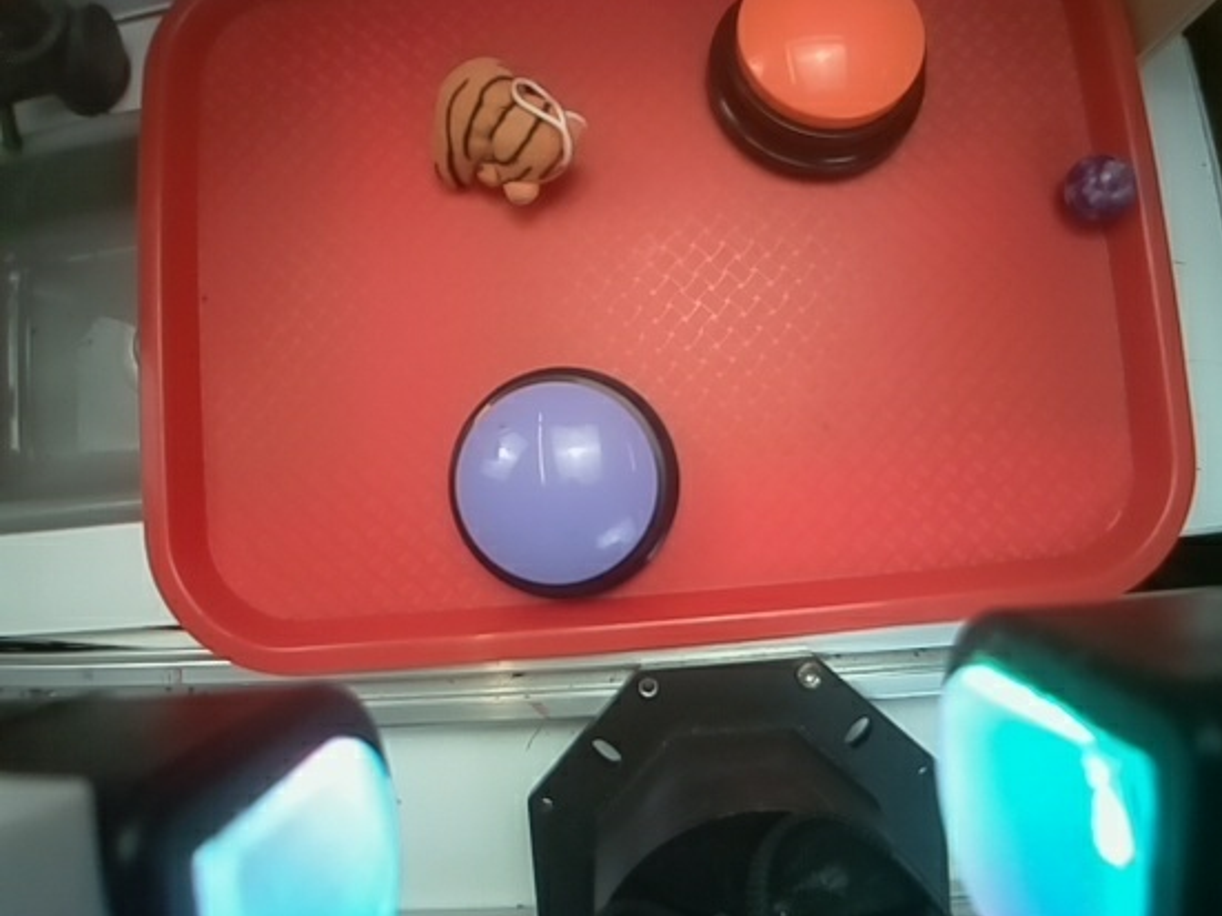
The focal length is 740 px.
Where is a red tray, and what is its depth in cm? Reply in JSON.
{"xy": [888, 435], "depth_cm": 29.0}
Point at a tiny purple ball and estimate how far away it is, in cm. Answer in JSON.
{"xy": [1098, 189], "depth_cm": 27.8}
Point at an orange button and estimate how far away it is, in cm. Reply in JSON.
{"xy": [821, 41], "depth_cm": 25.9}
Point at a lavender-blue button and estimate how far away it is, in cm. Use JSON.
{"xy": [559, 477], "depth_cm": 24.6}
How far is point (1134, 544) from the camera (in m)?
0.28
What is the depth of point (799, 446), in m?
0.29
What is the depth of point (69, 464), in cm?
29.9
